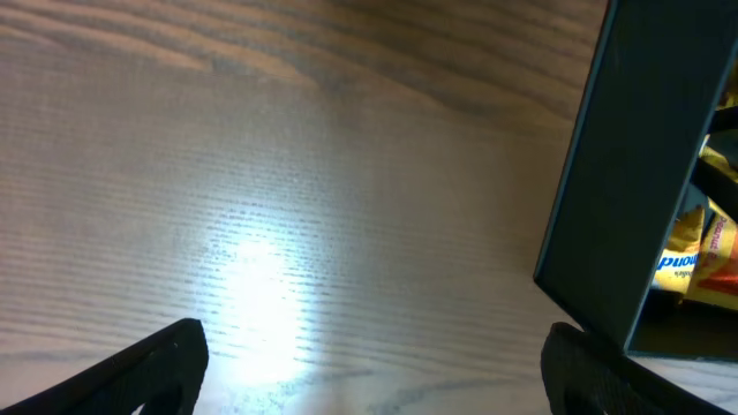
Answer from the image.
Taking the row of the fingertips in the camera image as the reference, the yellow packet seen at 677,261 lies above it.
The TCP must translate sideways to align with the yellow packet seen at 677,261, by 0.172 m to the right.
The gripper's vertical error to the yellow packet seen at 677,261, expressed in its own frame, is 0.046 m down.
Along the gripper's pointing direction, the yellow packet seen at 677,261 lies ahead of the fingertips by 0.104 m.
